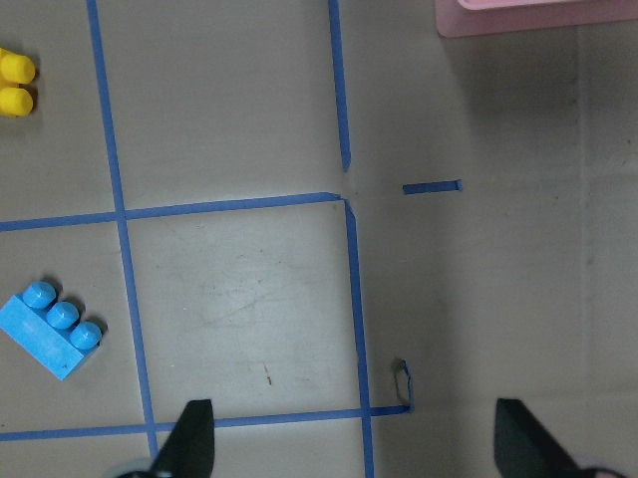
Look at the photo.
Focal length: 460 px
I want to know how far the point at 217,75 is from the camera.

About 0.465 m

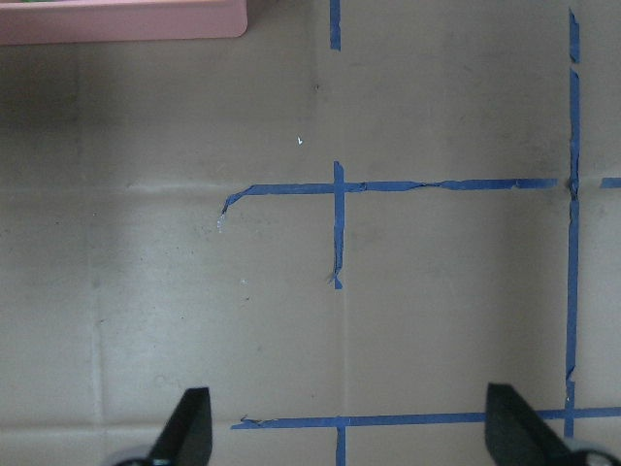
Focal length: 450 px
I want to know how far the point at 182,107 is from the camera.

About 0.441 m

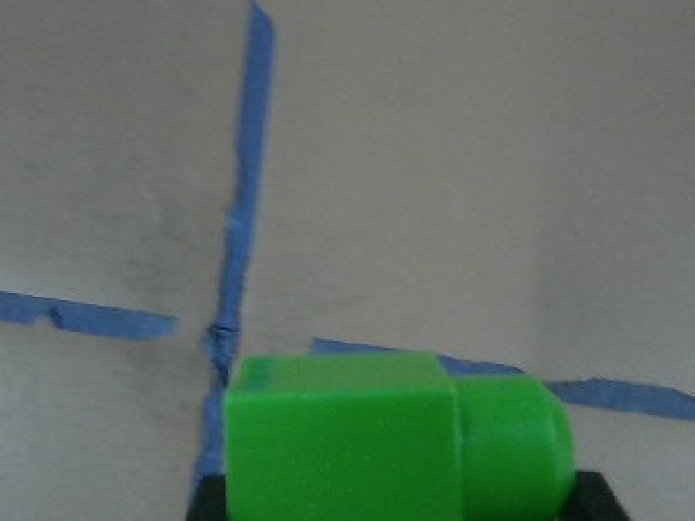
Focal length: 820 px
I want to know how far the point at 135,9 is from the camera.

About 0.272 m

